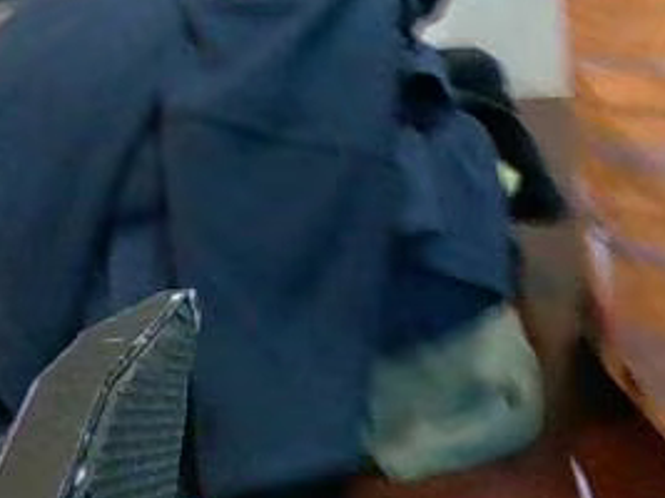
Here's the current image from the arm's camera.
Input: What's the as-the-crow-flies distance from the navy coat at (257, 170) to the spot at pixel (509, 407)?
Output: 167 mm
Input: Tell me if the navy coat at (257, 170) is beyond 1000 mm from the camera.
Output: no
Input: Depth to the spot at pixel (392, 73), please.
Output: 496 mm
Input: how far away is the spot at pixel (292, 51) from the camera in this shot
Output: 491 mm
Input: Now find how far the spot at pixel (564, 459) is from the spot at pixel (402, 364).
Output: 90 mm
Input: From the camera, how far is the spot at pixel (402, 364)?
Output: 470 mm
